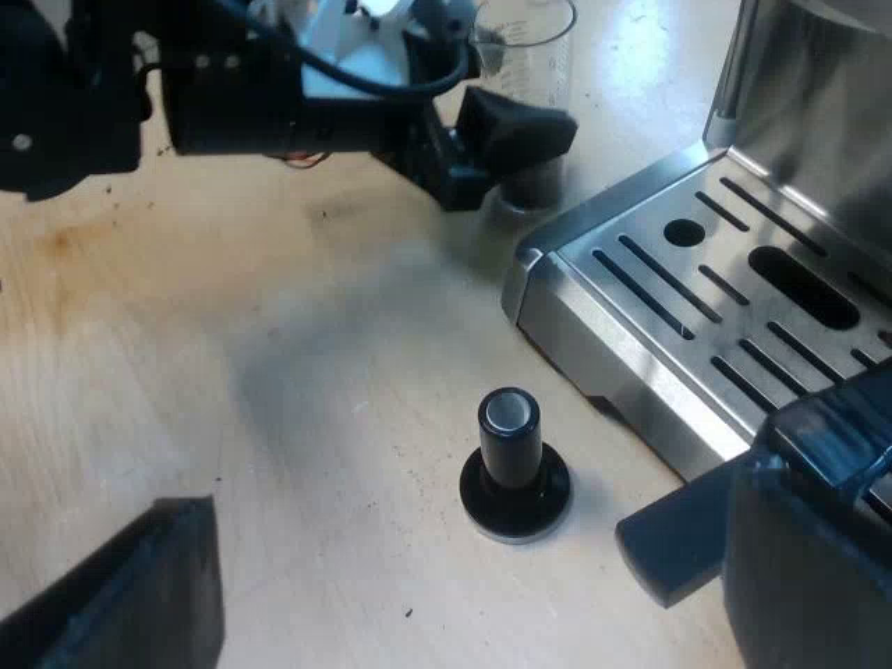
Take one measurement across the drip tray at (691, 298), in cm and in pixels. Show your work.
Actual size ≈ 13.6 cm
Edge pixels: (576, 383), (825, 221)
Apparent size = √((825 - 576)² + (383 - 221)²) = 297 px
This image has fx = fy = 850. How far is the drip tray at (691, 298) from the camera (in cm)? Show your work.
Depth = focal length × actual size / apparent size = 850 × 13.6 / 297 = 38.9 cm
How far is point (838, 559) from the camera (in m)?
0.08
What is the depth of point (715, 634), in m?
0.34
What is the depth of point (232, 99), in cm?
33.1
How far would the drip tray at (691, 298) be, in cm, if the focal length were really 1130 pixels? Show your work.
Depth = focal length × actual size / apparent size = 1130 × 13.6 / 297 = 51.7 cm
